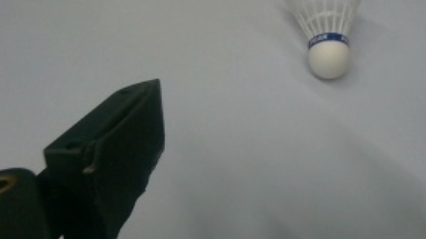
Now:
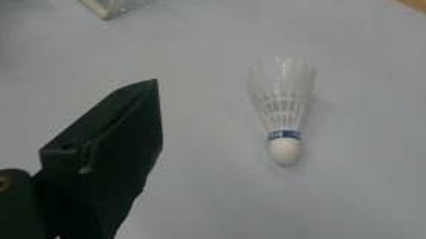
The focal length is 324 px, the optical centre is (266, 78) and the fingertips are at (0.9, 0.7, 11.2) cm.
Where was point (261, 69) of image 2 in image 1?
out of view
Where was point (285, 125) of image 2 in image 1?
[331, 28]
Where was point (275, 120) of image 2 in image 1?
[318, 24]
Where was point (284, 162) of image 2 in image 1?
[328, 72]
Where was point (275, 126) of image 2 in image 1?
[317, 31]
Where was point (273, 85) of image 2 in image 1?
out of view
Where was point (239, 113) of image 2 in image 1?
[270, 28]
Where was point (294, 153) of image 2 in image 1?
[342, 60]
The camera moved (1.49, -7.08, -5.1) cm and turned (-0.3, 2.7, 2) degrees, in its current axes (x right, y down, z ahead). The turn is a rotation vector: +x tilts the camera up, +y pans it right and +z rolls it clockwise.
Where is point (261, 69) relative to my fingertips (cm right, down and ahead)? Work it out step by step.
In image 1: out of view, so can't triangulate
Depth by eye ≈ 26.5 cm
Right of the camera = (x - centre x) × depth / focal length = (261 - 266) × 26.5 / 324 = -0.4 cm
Down from the camera = (y - centre y) × depth / focal length = (69 - 78) × 26.5 / 324 = -0.7 cm
From the fingertips = (right, down, depth) - fingertips = (-0.4, -0.7, 26.5) - (0.9, 0.7, 11.2) = (-1.3, -1.4, 15.3) cm
Between the fingers? no
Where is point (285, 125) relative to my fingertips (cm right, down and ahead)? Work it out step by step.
In image 1: (331, 28)
Lens distortion: small
With the camera's turn undone = (331, 28) rotated by (0.3, -2.7, -2) degrees = (314, 25)
Shift in y = 25 - 125 = -100 px
Pixels from centre = 25 - 78 = -53 px
Depth = (focal length × move down - pixels from centre × move ahead) / shift = (324 × (-7.08) - (-53) × (-5.1)) / (-100) = (-2293.92 - 270.3) / (-100) = -2564.22 / (-100) = 25.6 cm
Right of the camera = (x - centre x) × depth / focal length = (285 - 266) × 25.6 / 324 = 1.5 cm
Down from the camera = (y - centre y) × depth / focal length = (125 - 78) × 25.6 / 324 = 3.7 cm
From the fingertips = (right, down, depth) - fingertips = (1.5, 3.7, 25.6) - (0.9, 0.7, 11.2) = (0.6, 3.0, 14.4) cm
Between the fingers? no
